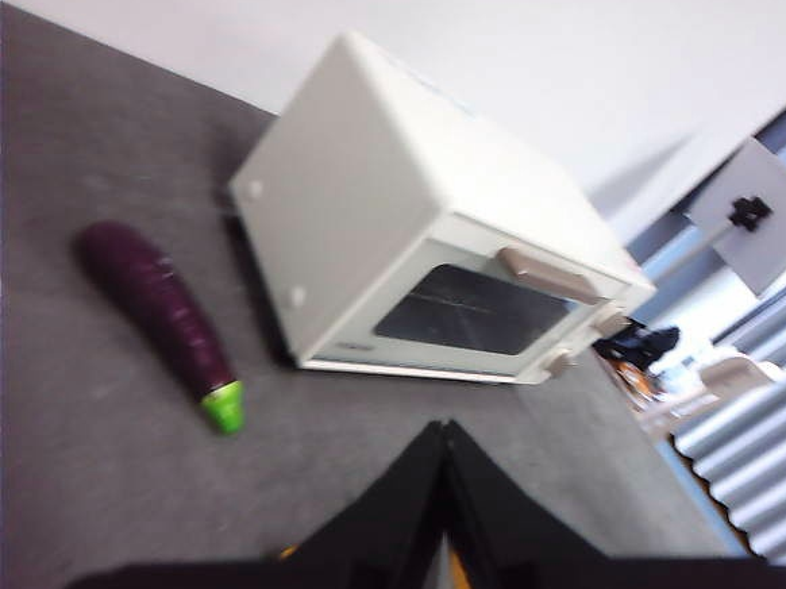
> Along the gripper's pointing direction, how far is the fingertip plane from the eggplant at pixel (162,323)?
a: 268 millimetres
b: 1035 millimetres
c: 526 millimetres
a
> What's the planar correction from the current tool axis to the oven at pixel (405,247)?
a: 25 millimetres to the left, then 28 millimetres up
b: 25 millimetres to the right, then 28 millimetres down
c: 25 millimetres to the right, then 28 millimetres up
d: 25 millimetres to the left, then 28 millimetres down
d
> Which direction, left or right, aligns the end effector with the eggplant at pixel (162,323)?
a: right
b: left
b
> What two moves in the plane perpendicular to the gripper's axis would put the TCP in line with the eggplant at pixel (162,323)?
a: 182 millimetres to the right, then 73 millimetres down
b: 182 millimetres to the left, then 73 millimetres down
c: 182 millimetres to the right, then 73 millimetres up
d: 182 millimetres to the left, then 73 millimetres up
b
